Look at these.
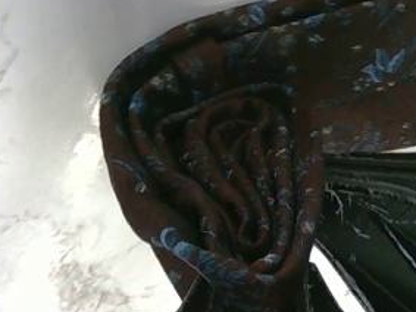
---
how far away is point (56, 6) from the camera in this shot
16.3 centimetres.
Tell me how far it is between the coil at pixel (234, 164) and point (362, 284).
5.7 centimetres.
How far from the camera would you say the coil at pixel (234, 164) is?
14.8 centimetres.
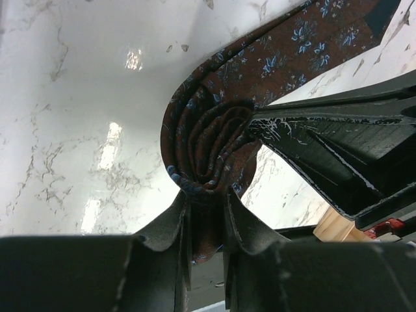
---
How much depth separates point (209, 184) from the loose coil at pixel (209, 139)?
2.5 centimetres.
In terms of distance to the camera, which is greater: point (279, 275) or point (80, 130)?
Point (80, 130).
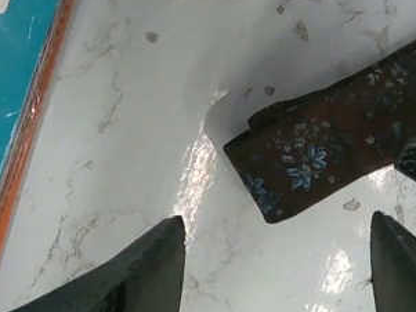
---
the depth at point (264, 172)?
24.4 centimetres.
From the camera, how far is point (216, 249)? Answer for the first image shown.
12.5 centimetres.
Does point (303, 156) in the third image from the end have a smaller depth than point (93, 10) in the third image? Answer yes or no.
Yes.
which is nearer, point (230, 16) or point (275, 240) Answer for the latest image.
Point (230, 16).
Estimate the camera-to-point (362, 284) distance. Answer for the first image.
16.7 centimetres.
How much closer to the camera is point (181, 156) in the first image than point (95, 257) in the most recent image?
12.3 centimetres.
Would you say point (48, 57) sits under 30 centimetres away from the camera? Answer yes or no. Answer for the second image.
Yes.
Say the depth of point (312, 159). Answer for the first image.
15.3 centimetres.
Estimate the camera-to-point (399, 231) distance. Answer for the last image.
12.4 centimetres.
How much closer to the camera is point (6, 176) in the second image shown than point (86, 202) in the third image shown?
11.0 centimetres.
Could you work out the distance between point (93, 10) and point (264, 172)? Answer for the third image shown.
10.3 centimetres.
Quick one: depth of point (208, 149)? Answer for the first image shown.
15.2 centimetres.
